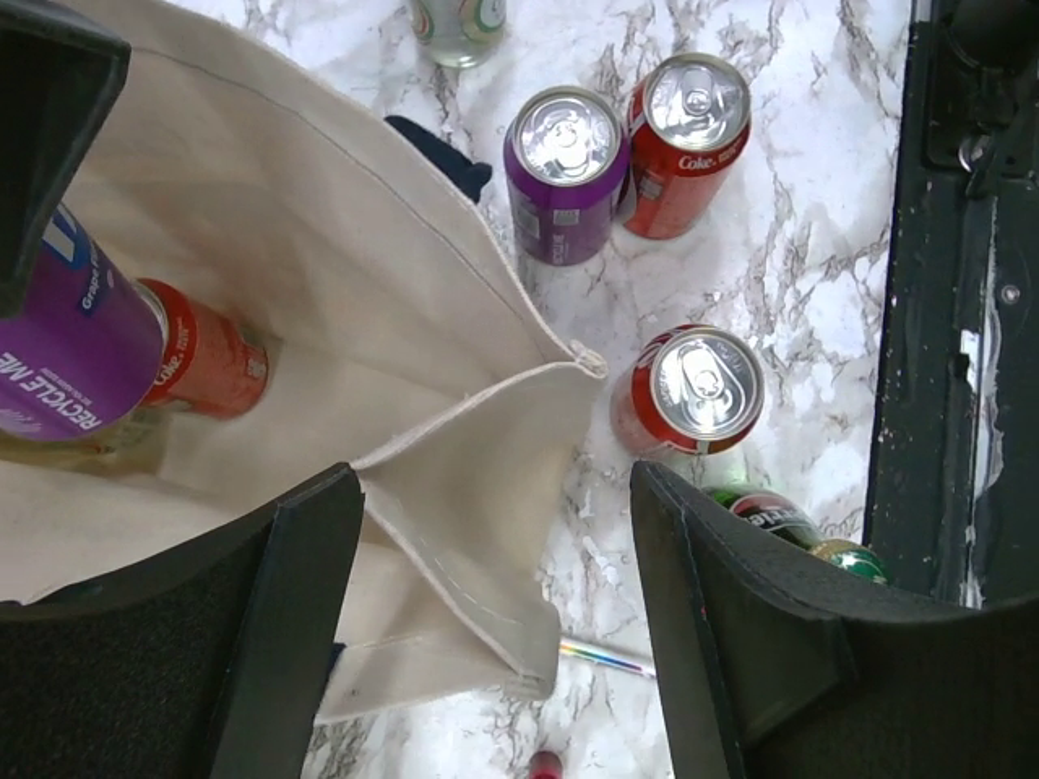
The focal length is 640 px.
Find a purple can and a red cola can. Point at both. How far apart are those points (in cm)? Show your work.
Purple can: at (81, 349), depth ≈ 19.5 cm
Red cola can: at (690, 396), depth ≈ 29.9 cm
Difference in the image plane ≈ 21.5 cm
Depth difference = 29.9 - 19.5 = 10.4 cm
Straight-line distance = √(difference in the image plane² + depth difference²) = √(21.5² + 10.4²) = 23.9 cm
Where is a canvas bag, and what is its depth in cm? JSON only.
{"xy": [236, 182], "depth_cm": 27.6}
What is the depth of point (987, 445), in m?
0.41
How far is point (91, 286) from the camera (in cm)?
19.3
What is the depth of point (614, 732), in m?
0.39
